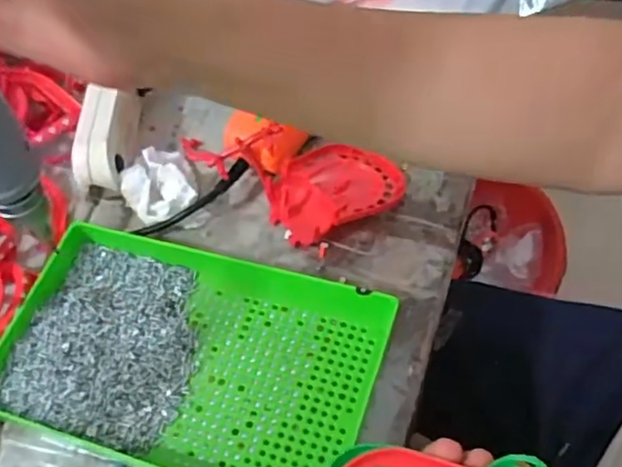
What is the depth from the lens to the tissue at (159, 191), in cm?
48.7
